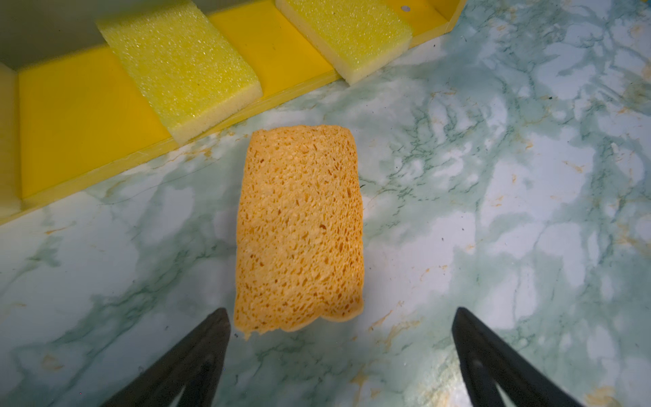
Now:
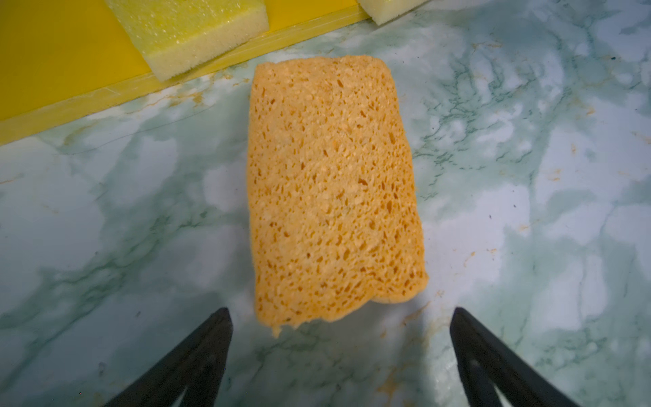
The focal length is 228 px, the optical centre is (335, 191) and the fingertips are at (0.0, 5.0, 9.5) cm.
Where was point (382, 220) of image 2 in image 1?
[334, 257]
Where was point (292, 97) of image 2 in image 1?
[277, 157]
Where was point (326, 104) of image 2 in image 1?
[302, 163]
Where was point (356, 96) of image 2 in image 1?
[325, 157]
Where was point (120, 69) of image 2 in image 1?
[148, 136]
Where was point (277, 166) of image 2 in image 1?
[260, 212]
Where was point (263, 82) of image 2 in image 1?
[256, 145]
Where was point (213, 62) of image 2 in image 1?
[219, 124]
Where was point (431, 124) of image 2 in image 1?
[395, 164]
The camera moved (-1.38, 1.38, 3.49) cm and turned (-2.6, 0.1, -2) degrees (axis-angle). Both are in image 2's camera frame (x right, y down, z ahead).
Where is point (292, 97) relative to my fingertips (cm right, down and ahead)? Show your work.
In image 1: (277, 157)
Lens distortion: small
Corrected for the turn = (277, 157) rotated by (2.6, -0.1, 2) degrees = (278, 144)
Shift in y = 144 - 97 = 47 px
Pixels from centre = 144 - 191 = -47 px
Depth = (focal length * move down - pixels from centre * move ahead) / shift = (228 * 1.38 - (-47) * 3.49) / 47 = (314.64 - (-164.03)) / 47 = 478.67 / 47 = 10.2 cm
Right of the camera: about -1.9 cm
Down from the camera: about -3.9 cm
Offset = (right, down, depth) - fingertips = (-1.9, -3.9, 10.2) - (0.0, 5.0, 9.5) = (-1.9, -8.9, 0.7) cm
Between the fingers? no
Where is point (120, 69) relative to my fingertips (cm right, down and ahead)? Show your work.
In image 1: (148, 136)
Lens distortion: small
Corrected for the turn = (148, 136) rotated by (2.6, -0.1, 2) degrees = (147, 118)
Shift in y = 118 - 69 = 49 px
Pixels from centre = 118 - 191 = -73 px
Depth = (focal length * move down - pixels from centre * move ahead) / shift = (228 * 1.38 - (-73) * 3.49) / 49 = (314.64 - (-254.77)) / 49 = 569.41 / 49 = 11.6 cm
Right of the camera: about -11.0 cm
Down from the camera: about -5.8 cm
Offset = (right, down, depth) - fingertips = (-11.0, -5.8, 11.6) - (0.0, 5.0, 9.5) = (-11.0, -10.8, 2.1) cm
Between the fingers? no
